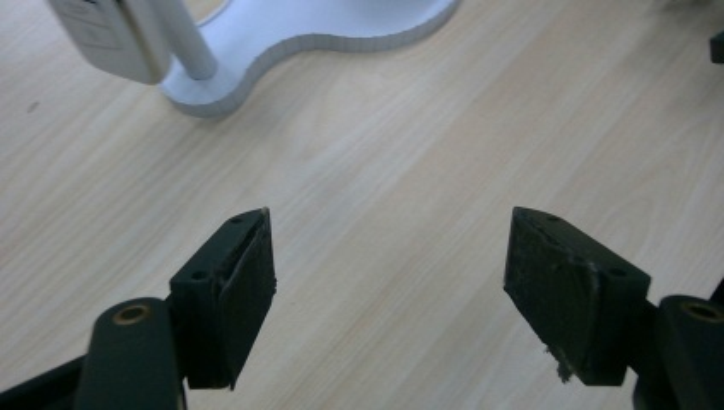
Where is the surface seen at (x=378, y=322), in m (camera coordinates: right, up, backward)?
(0.009, -0.068, -0.215)

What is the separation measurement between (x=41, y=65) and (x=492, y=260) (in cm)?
31.8

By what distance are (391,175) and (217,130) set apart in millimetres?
115

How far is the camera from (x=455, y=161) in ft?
0.789

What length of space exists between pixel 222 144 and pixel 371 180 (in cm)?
9.7

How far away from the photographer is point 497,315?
0.720 ft

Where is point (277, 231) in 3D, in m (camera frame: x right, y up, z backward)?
(-0.051, -0.016, -0.224)

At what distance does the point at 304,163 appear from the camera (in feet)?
0.772

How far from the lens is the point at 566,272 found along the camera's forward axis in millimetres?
75

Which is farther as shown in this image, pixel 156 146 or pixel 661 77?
pixel 661 77

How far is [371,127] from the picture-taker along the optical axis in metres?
0.243

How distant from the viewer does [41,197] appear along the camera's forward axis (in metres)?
0.223

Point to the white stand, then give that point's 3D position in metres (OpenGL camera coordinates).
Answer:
[316,40], at (-0.030, 0.111, -0.248)

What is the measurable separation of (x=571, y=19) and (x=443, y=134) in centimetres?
13.9

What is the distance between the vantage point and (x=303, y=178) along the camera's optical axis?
233mm

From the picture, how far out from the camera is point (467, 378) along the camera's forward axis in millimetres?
211

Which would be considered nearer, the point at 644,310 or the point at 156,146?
the point at 644,310

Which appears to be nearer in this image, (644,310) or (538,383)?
(644,310)
